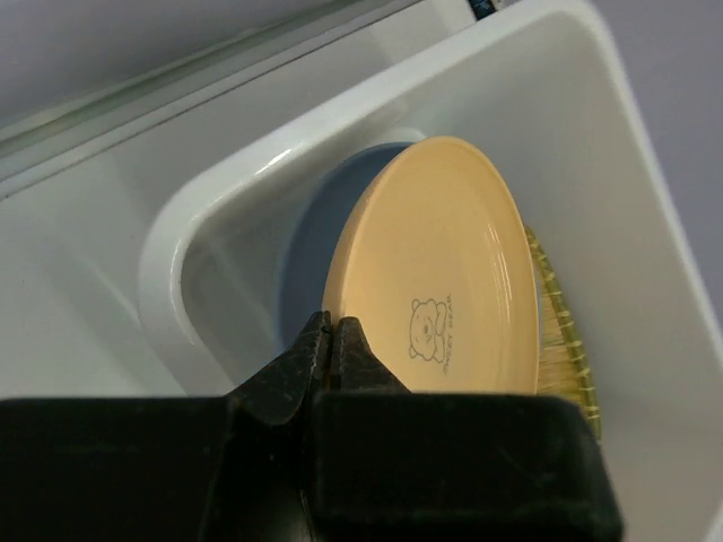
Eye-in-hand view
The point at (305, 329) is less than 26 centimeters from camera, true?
Yes.

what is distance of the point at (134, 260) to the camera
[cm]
27.9

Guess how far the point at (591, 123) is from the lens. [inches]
10.5

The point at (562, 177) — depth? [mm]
299

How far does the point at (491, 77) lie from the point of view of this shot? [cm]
26.3

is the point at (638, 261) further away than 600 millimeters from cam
No.

